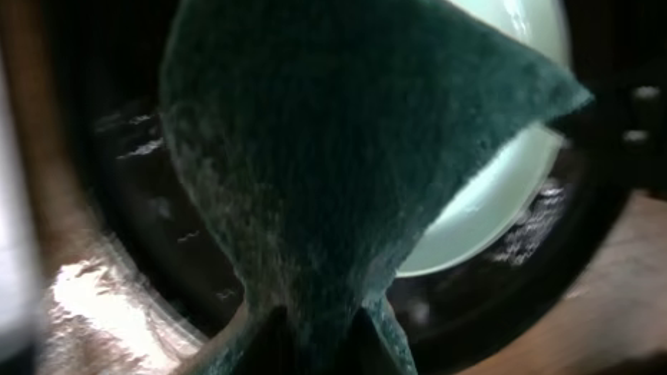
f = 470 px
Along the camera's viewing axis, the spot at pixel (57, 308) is 19.9 cm out.
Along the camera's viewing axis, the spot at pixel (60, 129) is 18.0 cm out.
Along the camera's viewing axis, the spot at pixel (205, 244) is 22.0 cm out.
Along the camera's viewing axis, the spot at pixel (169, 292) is 21.7 cm out.
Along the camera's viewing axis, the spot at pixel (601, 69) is 31.2 cm out.
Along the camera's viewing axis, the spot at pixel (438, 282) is 29.2 cm out.
